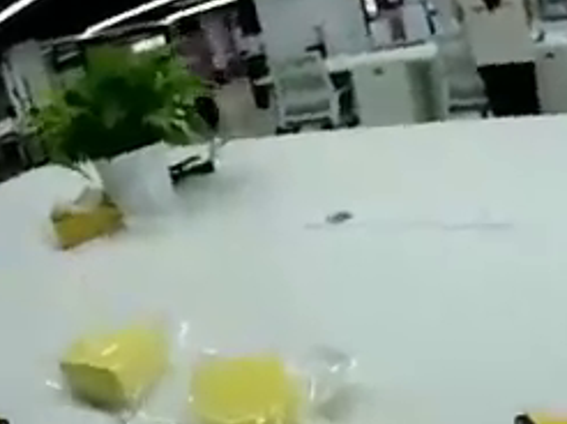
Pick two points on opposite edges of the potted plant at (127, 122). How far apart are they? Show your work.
Real size ≈ 26.7 cm
Edge pixels: (95, 167), (176, 58)
Size in the image = √((176 - 95)² + (167 - 58)²) = 136 px
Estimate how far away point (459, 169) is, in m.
0.781
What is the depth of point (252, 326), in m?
0.487
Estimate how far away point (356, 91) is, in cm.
322.2
